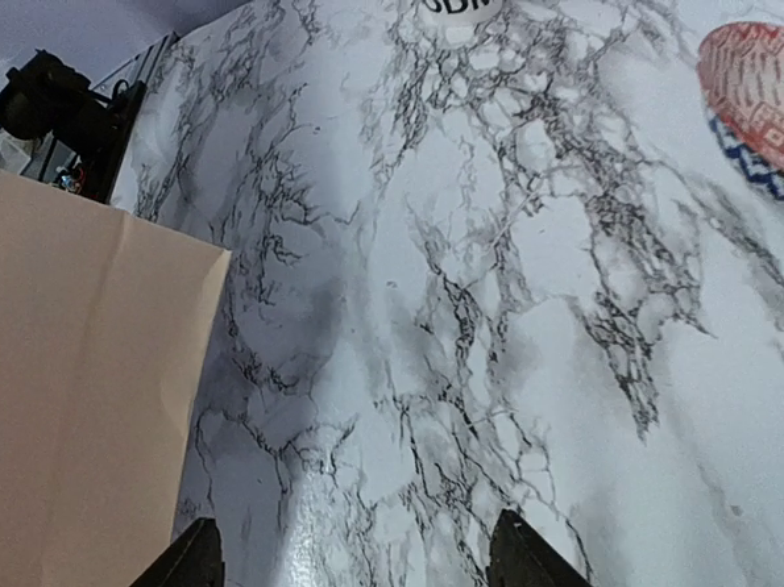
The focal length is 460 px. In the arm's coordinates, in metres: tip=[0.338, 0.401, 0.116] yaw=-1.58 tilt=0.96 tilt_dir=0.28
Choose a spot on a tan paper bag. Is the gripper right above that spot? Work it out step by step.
Tan paper bag: at (79, 306)
Where the gripper would land: (443, 526)
Error right in the image ≈ -0.111 m
Error up in the image ≈ 0.077 m
Image right, in the arm's axes = (cos(yaw), sin(yaw)) = (cos(-1.58), sin(-1.58)) = (-0.009, -1.000)
Image up, in the arm's axes = (-sin(yaw), cos(yaw)) = (1.000, -0.009)
Move = error right × image right + error up × image up = -0.111 × (-0.009, -1.000) + 0.077 × (1.000, -0.009) = (0.078, 0.110) m
Target = tip + move = (0.338, 0.401) + (0.078, 0.110) = (0.416, 0.511) m
Distance to move = √(0.078² + 0.110²) = 0.135 m
Lined up (within 0.02 m)? 0.135 ≥ 0.02, so no
